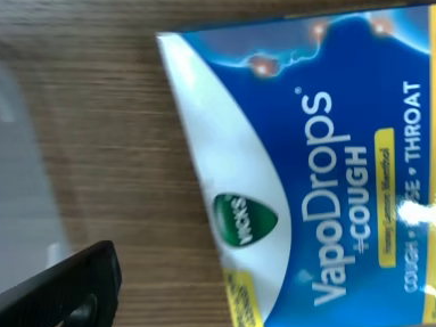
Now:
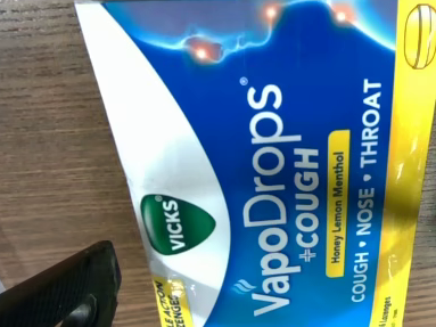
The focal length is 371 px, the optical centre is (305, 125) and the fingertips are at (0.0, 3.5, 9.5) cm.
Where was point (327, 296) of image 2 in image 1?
[381, 286]
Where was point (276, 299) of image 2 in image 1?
[333, 288]
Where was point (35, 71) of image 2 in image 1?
[135, 57]
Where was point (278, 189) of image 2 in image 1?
[332, 185]
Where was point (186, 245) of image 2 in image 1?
[252, 239]
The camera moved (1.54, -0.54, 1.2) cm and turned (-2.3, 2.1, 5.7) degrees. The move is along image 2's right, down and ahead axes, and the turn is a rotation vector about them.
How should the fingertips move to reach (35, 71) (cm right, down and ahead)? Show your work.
Match in image 1: (135, 57)
Lens distortion: small
Corrected for the turn = (135, 57) rotated by (2.3, -2.1, -5.7) degrees = (110, 59)
Disparity in x = 110 - 35 = 75 px
Pixels from centre = 110 - 305 = -195 px
Depth = (focal length · move right - pixels from centre · move ahead) / disparity = (371 · 1.54 - (-195) · 1.2) / 75 = (571.34 - (-234)) / 75 = 805.34 / 75 = 10.7 cm
Right of the camera = (x - centre x) · depth / focal length = (35 - 305) · 10.7 / 371 = -7.8 cm
Down from the camera = (y - centre y) · depth / focal length = (71 - 125) · 10.7 / 371 = -1.6 cm
Offset = (right, down, depth) - fingertips = (-7.8, -1.6, 10.7) - (0.0, 3.5, 9.5) = (-7.8, -5.1, 1.2) cm
Between the fingers? no
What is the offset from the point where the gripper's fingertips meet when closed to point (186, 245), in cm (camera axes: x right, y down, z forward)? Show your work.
Match in image 1: (252, 239)
Lens distortion: small
Corrected for the turn = (252, 239) rotated by (2.3, -2.1, -5.7) degrees = (250, 229)
Disparity in x = 250 - 186 = 64 px
Pixels from centre = 250 - 305 = -55 px
Depth = (focal length · move right - pixels from centre · move ahead) / disparity = (371 · 1.54 - (-55) · 1.2) / 64 = (571.34 - (-66)) / 64 = 637.34 / 64 = 10.0 cm
Right of the camera = (x - centre x) · depth / focal length = (186 - 305) · 10.0 / 371 = -3.2 cm
Down from the camera = (y - centre y) · depth / focal length = (245 - 125) · 10.0 / 371 = 3.2 cm
Offset = (right, down, depth) - fingertips = (-3.2, 3.2, 10.0) - (0.0, 3.5, 9.5) = (-3.2, -0.3, 0.5) cm
Between the fingers? maybe
